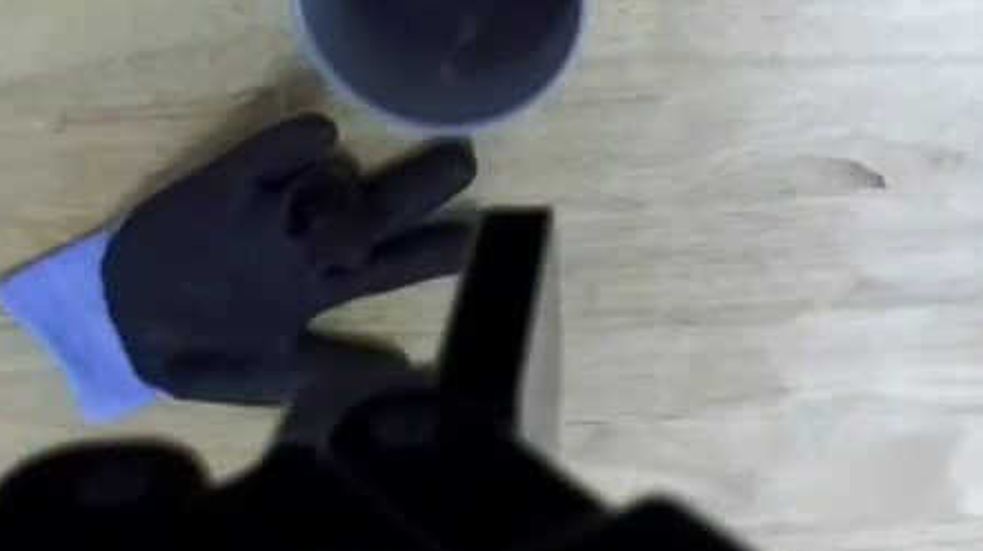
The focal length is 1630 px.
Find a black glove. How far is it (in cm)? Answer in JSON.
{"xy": [290, 232], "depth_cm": 60.4}
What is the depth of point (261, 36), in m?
0.595
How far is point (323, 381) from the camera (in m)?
0.632
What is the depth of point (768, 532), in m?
0.680
